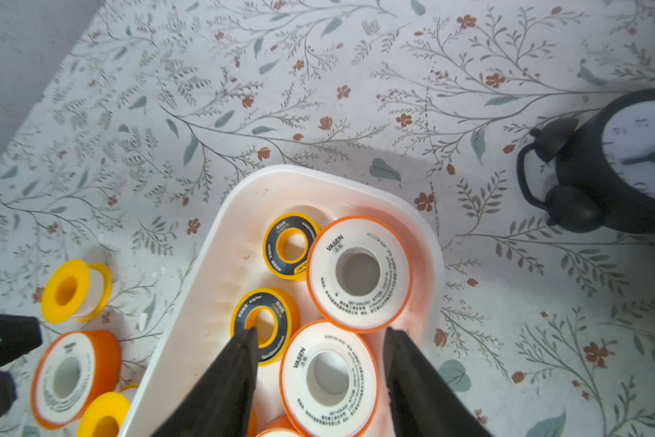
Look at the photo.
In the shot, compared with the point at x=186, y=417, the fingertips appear higher.
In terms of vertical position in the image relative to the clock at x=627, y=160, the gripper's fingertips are further down.
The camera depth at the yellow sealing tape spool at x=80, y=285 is 0.27 m.
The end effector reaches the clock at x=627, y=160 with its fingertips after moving 0.21 m right, 0.03 m up and 0.11 m forward.
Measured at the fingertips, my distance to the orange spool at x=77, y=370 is 0.30 m.
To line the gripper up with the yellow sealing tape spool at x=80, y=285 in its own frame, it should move 0.24 m left and 0.11 m down.
